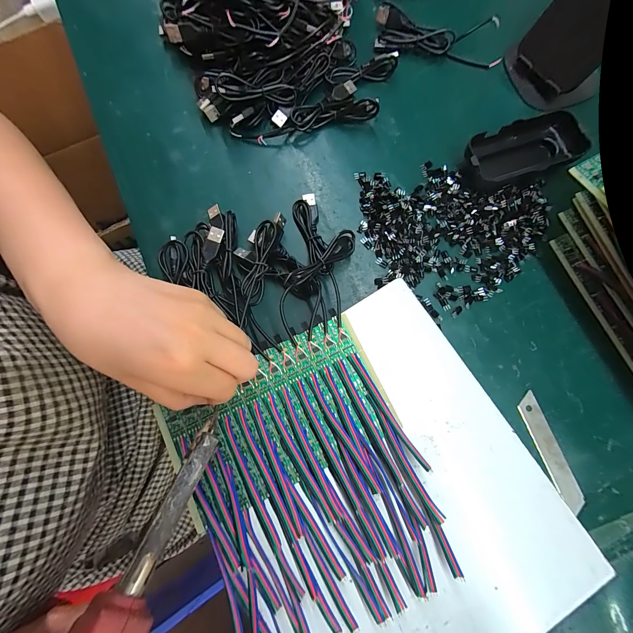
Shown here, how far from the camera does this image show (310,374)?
0.232m

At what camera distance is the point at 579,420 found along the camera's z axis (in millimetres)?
255

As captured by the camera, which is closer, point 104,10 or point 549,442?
point 549,442

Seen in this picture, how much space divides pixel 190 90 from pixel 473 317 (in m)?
0.370

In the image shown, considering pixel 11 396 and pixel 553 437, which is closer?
pixel 11 396

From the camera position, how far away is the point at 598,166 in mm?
229

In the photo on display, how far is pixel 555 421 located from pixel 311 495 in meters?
0.218

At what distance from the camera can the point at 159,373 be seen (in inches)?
6.39

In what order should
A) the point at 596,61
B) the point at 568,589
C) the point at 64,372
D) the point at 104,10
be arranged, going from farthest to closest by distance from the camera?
the point at 104,10, the point at 596,61, the point at 568,589, the point at 64,372

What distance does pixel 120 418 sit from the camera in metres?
0.271

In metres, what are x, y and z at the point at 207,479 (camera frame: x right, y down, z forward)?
(-0.081, 0.120, 0.218)

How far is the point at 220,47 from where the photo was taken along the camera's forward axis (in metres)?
0.300

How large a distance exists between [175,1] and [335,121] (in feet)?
0.609

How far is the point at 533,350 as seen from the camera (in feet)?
0.881

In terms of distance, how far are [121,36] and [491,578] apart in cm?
62.6

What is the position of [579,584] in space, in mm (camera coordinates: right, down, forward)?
(182, 185, 204)

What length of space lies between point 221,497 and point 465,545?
6.95 inches

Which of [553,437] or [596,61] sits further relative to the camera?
[596,61]

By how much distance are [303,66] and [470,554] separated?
44.7 cm

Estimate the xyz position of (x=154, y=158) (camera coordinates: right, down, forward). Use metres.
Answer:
(-0.168, -0.163, 0.305)

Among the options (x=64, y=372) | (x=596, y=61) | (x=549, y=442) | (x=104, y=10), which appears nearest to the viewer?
(x=64, y=372)

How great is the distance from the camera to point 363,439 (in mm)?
222

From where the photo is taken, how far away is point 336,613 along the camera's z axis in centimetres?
19.8
